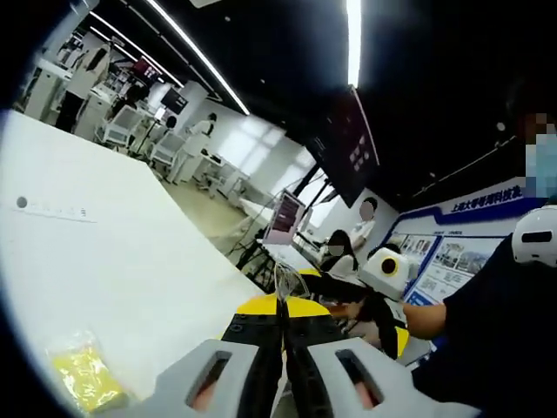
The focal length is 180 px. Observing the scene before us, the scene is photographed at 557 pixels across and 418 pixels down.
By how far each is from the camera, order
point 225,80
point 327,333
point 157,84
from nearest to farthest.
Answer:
point 327,333
point 225,80
point 157,84

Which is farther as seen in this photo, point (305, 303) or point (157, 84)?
point (157, 84)

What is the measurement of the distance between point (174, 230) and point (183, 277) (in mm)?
226

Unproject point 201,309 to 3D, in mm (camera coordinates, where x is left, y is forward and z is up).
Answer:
(184, 347, -229)

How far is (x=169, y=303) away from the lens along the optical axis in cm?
29.5

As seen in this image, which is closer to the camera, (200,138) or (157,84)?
(200,138)

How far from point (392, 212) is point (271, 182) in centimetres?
323.2

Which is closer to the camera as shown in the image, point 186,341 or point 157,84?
point 186,341

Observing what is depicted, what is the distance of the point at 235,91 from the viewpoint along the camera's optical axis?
13.269ft

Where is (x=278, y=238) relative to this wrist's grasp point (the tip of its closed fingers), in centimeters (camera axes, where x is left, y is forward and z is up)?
(1.6, 71.5, -8.2)

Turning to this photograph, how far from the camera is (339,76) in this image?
1.961 metres

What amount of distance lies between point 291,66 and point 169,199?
2844mm

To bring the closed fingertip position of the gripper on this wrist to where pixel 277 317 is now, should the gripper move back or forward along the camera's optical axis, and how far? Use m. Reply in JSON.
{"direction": "back", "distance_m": 0.044}

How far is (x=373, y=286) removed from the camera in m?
0.230

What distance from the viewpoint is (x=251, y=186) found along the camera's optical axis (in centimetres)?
479.2

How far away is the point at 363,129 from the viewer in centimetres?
74.7

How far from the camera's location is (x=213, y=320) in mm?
342

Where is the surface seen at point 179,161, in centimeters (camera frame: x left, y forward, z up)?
(189.6, 296.0, 88.1)

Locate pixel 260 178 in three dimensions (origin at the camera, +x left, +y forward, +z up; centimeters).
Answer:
(57.5, 487.4, 83.2)

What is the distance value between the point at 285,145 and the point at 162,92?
4.949 meters

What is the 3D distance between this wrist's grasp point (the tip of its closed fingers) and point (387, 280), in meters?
0.185

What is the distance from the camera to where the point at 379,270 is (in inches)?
9.04

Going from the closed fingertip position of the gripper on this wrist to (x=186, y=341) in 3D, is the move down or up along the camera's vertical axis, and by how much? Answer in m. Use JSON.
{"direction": "down", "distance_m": 0.194}

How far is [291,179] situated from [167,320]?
4.632m

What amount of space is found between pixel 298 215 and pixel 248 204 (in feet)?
4.195

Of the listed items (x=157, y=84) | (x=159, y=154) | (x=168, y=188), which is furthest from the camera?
(x=157, y=84)

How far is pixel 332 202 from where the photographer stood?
179.42 inches
